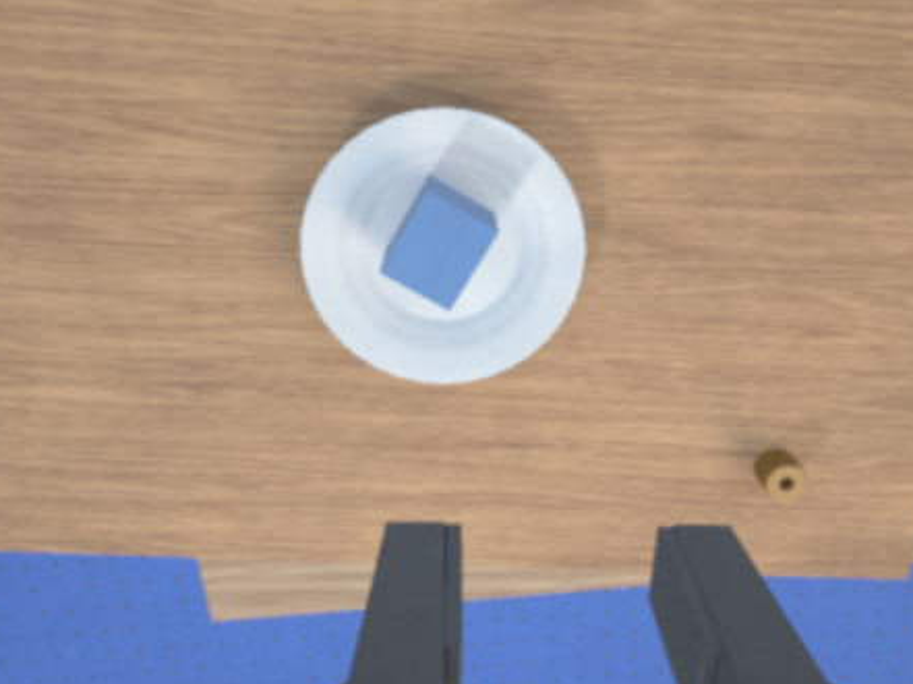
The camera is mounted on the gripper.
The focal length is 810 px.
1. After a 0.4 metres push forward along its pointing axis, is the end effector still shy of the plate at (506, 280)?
No.
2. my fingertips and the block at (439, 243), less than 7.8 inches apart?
No.
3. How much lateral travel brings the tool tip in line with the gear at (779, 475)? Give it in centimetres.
From here, 16.3 centimetres to the right.
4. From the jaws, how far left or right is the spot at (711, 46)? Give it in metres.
Close to 0.107 metres to the right.
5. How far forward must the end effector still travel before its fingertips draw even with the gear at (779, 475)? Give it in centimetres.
About 28.1 centimetres, forward only.
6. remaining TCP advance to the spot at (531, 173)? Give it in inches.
Roughly 11.4 inches ahead of the tips.
